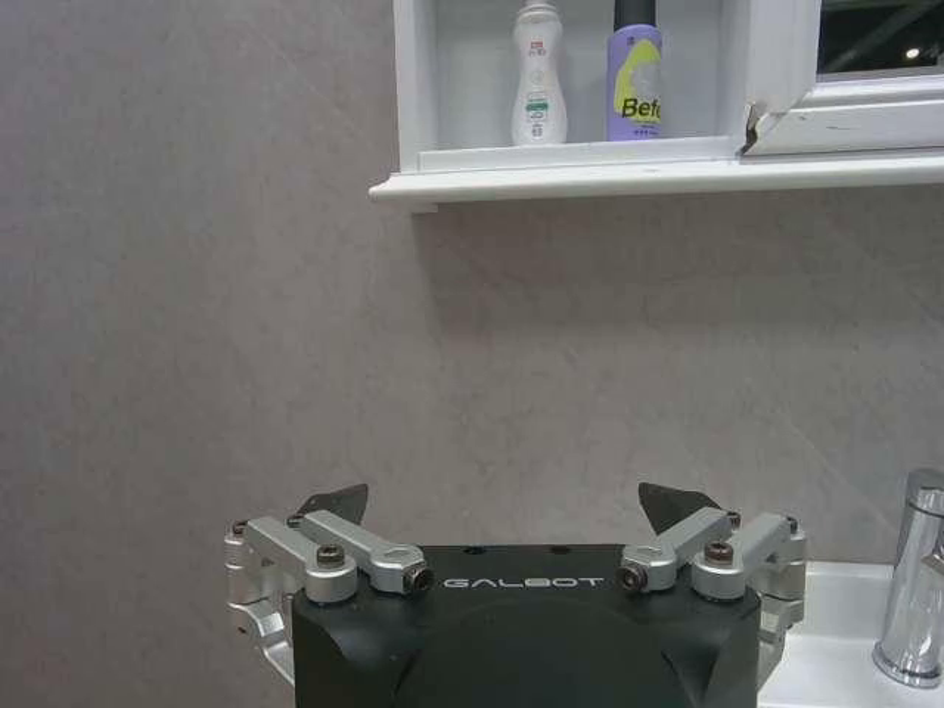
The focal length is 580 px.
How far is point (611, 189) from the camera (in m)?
0.462
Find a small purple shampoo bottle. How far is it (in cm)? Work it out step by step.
Pixel: (634, 65)
Edge pixels: (608, 70), (660, 70)
Size in the image = 660 - 608 = 52 px
True size ~ 4.3 cm
Distance = focal length * true size / size in the image = 580 * 4.3 / 52 = 48.0 cm
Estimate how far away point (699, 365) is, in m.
0.582
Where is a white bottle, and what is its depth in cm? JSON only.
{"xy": [539, 121], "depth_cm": 50.7}
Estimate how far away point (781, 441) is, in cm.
58.2
